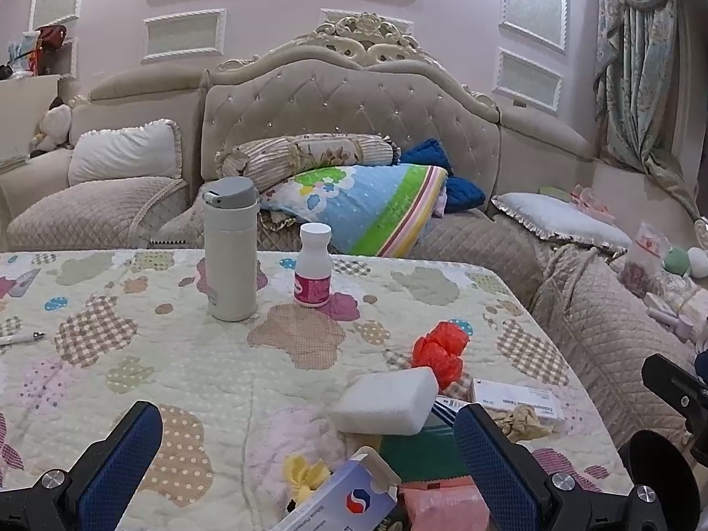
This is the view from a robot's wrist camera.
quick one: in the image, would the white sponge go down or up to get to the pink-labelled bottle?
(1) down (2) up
(2)
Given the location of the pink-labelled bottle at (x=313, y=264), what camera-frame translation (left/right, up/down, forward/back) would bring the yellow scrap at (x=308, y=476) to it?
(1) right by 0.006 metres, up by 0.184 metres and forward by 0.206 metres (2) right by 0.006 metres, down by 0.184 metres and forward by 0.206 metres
(1)
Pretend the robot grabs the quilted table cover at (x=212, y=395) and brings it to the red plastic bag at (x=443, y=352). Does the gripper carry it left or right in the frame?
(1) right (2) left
(1)
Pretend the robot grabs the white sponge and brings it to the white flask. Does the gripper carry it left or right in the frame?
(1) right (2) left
(2)
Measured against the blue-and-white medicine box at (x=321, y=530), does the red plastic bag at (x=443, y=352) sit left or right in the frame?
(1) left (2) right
(2)
